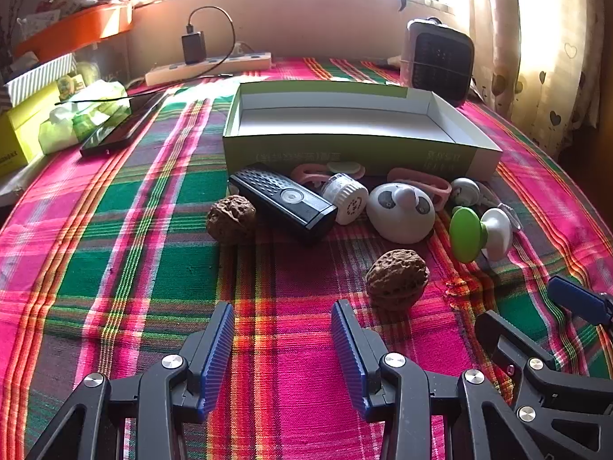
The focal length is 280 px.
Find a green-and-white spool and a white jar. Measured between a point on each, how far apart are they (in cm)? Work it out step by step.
Green-and-white spool: at (477, 232), depth ≈ 12.6 cm
White jar: at (346, 199), depth ≈ 14.9 cm
Offset in the image plane ≈ 7.6 cm
Depth offset = 14.9 - 12.6 = 2.3 cm
Total distance = √(offset in the image plane² + depth offset²) = √(7.6² + 2.3²) = 7.9 cm
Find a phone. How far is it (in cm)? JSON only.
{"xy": [119, 132], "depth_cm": 27.8}
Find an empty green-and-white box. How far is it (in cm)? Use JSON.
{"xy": [355, 150], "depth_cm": 18.2}
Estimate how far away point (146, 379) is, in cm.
6.5
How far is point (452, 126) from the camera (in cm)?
24.9
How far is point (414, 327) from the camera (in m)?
0.119
